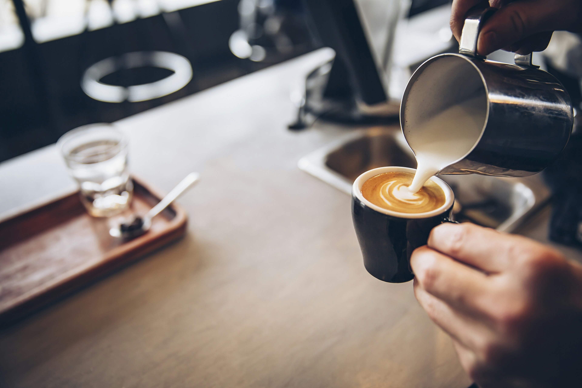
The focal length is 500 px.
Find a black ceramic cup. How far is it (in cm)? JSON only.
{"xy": [393, 229], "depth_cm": 32.7}
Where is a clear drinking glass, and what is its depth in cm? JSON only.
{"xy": [99, 167], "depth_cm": 51.3}
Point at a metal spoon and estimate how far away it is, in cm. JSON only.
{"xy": [153, 211], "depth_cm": 52.7}
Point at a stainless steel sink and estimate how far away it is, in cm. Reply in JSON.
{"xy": [465, 188], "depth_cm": 62.3}
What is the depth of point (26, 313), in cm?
42.8
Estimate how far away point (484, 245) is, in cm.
29.0
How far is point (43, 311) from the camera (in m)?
0.44
